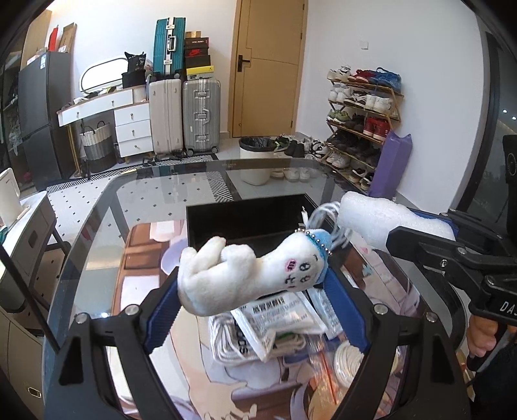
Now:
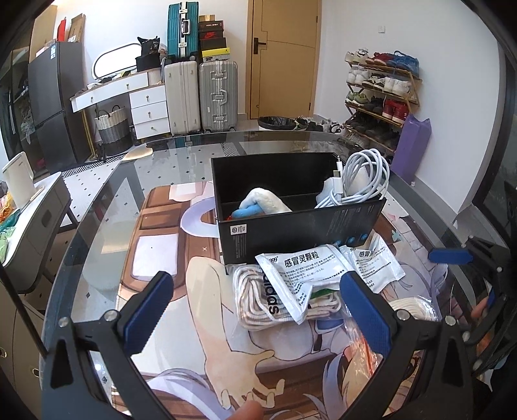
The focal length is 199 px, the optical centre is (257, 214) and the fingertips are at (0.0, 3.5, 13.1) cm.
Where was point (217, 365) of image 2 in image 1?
[199, 393]
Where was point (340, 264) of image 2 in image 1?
[303, 308]
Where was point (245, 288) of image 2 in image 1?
[219, 331]
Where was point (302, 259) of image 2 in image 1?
[269, 305]
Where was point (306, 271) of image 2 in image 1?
[273, 316]
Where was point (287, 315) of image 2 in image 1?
[255, 355]
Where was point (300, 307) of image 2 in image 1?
[265, 349]
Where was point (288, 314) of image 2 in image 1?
[255, 354]
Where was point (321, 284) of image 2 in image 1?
[284, 329]
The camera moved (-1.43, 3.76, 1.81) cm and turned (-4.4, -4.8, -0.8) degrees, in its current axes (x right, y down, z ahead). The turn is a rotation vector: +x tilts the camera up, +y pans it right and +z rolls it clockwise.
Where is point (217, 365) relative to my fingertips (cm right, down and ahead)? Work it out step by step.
Match in image 1: (199, 393)
Lens distortion: too large to triangulate
Depth by eye: about 12.5 cm
Right of the camera: about -3.3 cm
Down from the camera: about 12.3 cm
Offset = (right, down, depth) - fingertips = (-3.3, 12.3, 12.5) - (0.0, 3.5, 13.1) = (-3.3, 8.8, -0.6) cm
Between the fingers? no
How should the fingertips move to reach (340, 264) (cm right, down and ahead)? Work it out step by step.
Match in image 1: (303, 308)
Lens distortion: too large to triangulate
Depth by eye: about 16.6 cm
Right of the camera: about 7.5 cm
Down from the camera: about 4.5 cm
Offset = (right, down, depth) - fingertips = (7.5, 4.5, 16.6) - (0.0, 3.5, 13.1) = (7.5, 1.0, 3.5) cm
Between the fingers? no
